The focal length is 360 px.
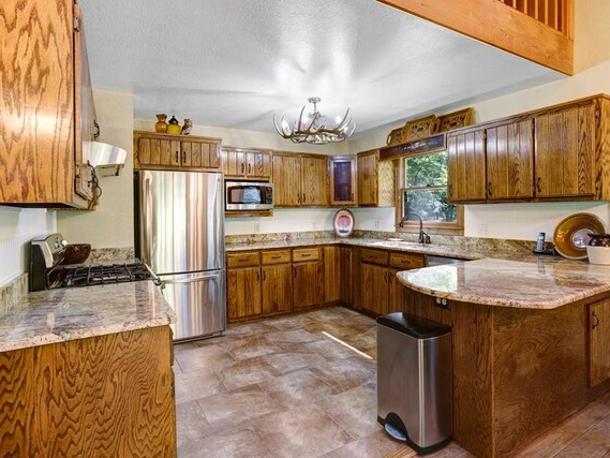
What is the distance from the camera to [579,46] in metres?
2.87

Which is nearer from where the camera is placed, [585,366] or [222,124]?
[585,366]

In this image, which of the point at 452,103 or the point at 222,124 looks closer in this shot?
the point at 452,103

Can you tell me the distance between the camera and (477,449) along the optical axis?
188cm

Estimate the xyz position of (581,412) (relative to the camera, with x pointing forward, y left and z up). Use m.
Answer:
(2.27, -1.80, -1.19)

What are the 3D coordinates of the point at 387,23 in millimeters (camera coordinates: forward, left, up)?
(2210, -511, 1270)

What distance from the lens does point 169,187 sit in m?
3.76

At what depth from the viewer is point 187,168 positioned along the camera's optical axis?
13.4ft

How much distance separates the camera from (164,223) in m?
3.73

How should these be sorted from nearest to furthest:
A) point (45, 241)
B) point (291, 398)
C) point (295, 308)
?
point (45, 241)
point (291, 398)
point (295, 308)

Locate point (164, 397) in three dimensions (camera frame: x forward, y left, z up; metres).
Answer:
(1.51, 0.57, -0.69)

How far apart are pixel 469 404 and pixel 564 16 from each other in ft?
10.2

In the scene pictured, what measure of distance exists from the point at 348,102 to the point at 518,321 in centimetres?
276

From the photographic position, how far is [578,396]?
226cm

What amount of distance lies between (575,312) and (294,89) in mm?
2827

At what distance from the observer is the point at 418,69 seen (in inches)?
115

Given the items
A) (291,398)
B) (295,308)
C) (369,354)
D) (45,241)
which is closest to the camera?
(45,241)

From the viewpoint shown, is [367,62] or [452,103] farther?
[452,103]

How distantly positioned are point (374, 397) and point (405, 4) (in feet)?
8.31

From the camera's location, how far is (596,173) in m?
2.54

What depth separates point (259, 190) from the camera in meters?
4.73

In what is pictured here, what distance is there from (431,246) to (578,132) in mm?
1829

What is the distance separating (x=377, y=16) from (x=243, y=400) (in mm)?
2674
